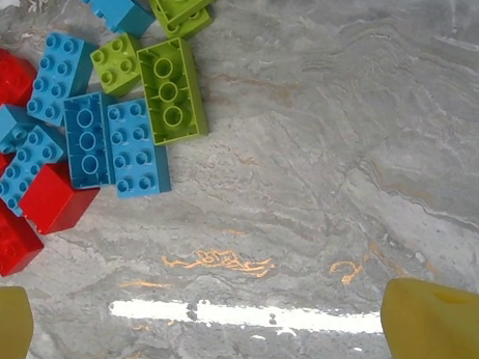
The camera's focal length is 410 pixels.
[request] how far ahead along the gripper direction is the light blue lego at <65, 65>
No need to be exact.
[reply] ~211 mm.
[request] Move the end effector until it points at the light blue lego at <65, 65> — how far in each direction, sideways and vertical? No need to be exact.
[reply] 95 mm left, then 4 mm up.
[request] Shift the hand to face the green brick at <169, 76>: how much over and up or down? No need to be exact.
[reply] 21 mm left, then 4 mm up.
